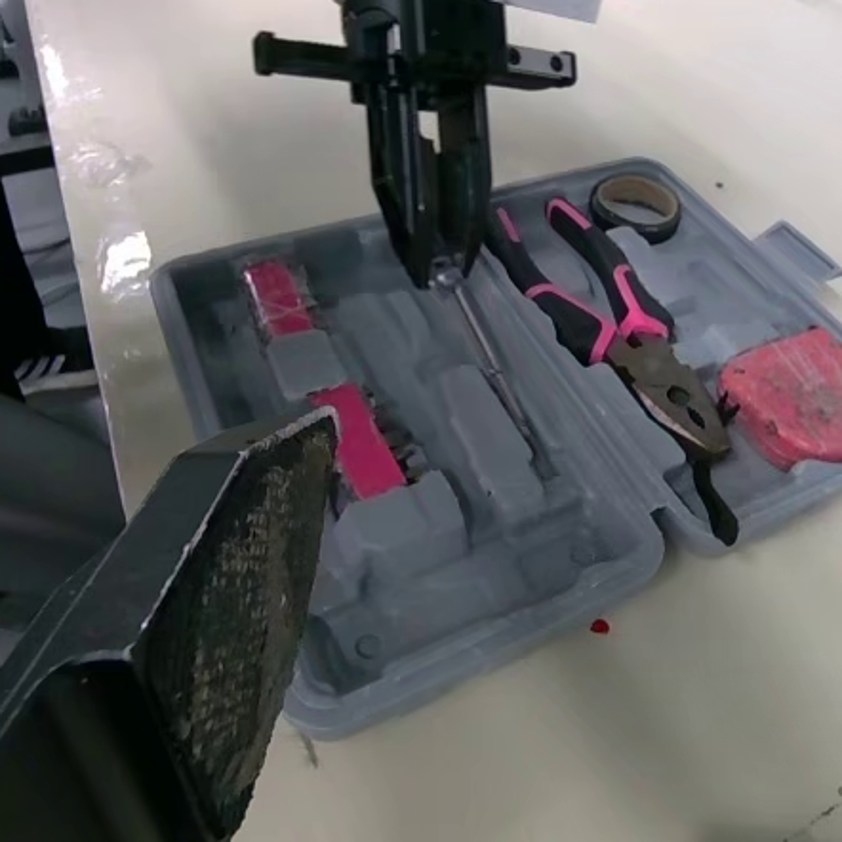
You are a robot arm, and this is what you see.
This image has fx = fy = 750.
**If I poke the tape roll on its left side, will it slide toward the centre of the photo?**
no

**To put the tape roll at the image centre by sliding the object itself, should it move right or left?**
left

